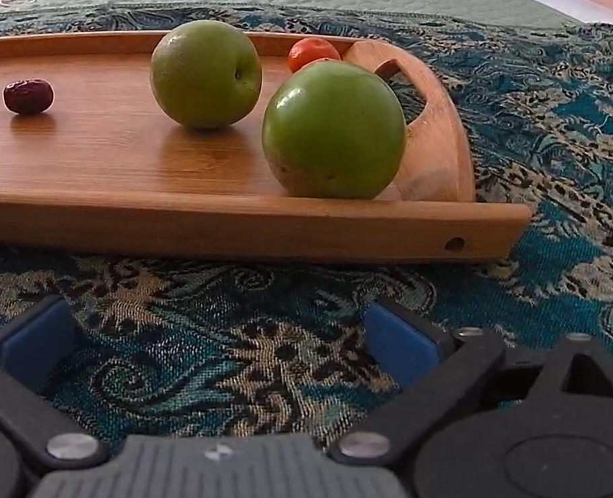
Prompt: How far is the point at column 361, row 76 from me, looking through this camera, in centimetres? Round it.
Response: 18 centimetres.

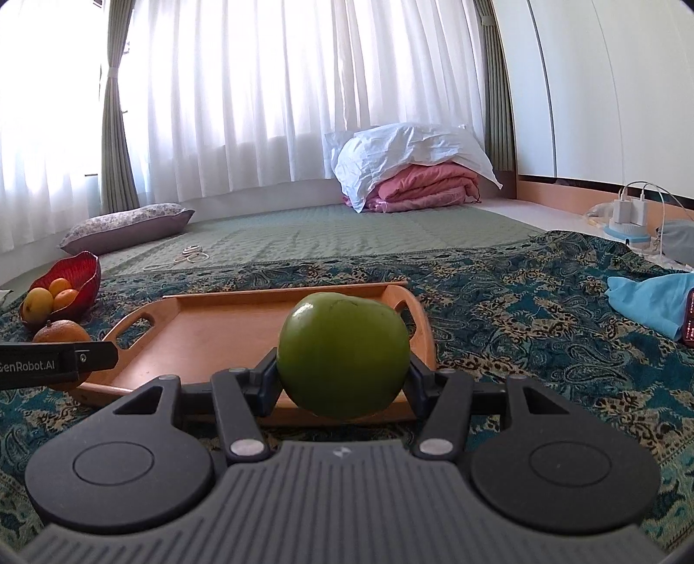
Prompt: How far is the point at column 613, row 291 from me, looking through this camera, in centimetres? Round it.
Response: 33 centimetres.

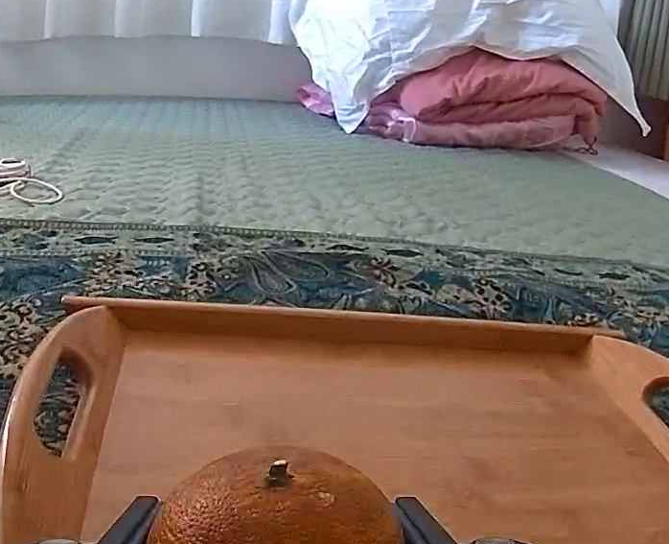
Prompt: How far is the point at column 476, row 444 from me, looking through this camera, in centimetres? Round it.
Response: 35 centimetres.

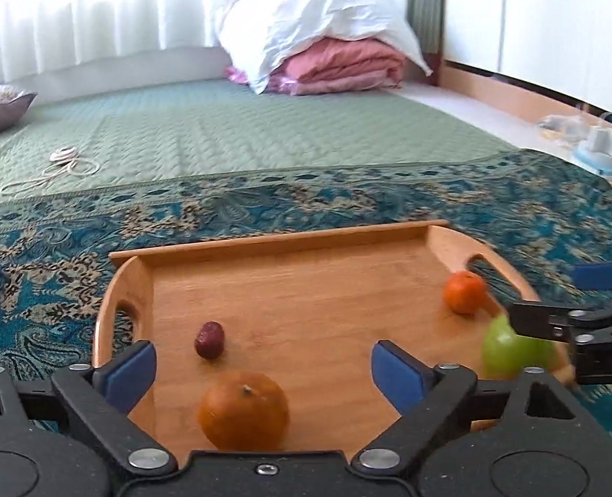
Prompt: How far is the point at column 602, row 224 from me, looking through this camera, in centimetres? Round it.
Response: 53 centimetres.

